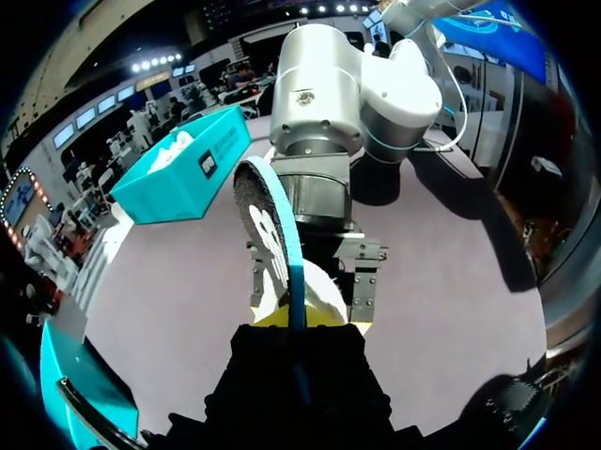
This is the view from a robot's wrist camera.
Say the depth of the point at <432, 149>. The z-distance from the camera to the point at <432, 149> is 392 millimeters.
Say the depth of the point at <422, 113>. The z-distance from the camera to the point at <422, 113> is 159 millimeters.
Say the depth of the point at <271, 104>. The z-distance from the camera to the point at <271, 104> is 1367 millimeters.
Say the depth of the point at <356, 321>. The z-distance from the camera to the point at <356, 321> is 157 millimeters.
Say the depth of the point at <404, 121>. The z-distance from the camera to the point at <404, 121> is 177 millimeters.
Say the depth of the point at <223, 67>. The z-distance from the camera to the point at <223, 67> is 3299 millimeters.
